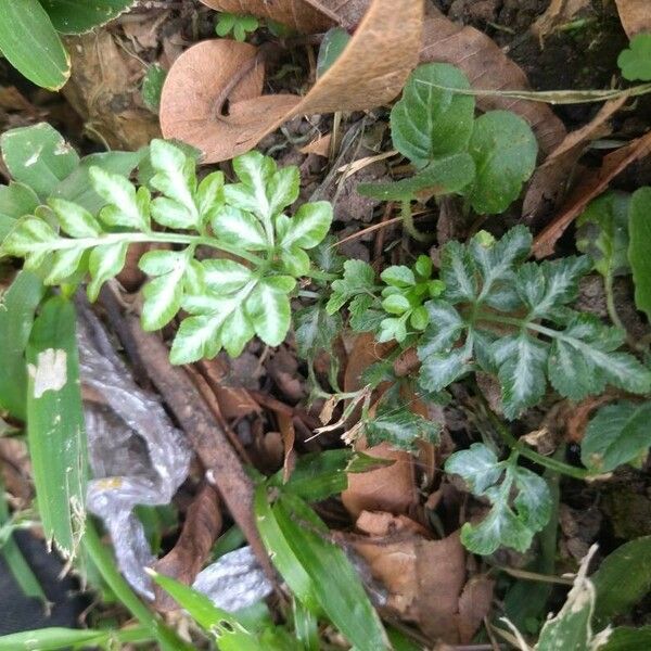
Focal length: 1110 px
From the lens, the green stem seen at column 535, row 455 is about 0.352m away.
Measured along its longest side, the serrated green leaf seen at column 426, row 180 is about 0.034m.
The distance from the serrated green leaf seen at column 426, row 180 to the curled dry leaf seen at column 383, row 479 is 0.121m.
Of the two, the green leaf seen at column 55, row 424 and the serrated green leaf seen at column 426, row 180, the farther is the green leaf.
